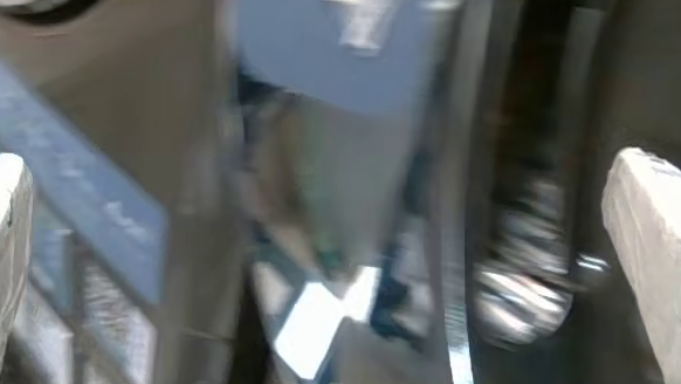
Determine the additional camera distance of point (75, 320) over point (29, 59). 12.0 cm
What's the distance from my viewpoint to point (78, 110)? 53.3 cm
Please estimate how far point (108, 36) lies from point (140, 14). 4.3 cm
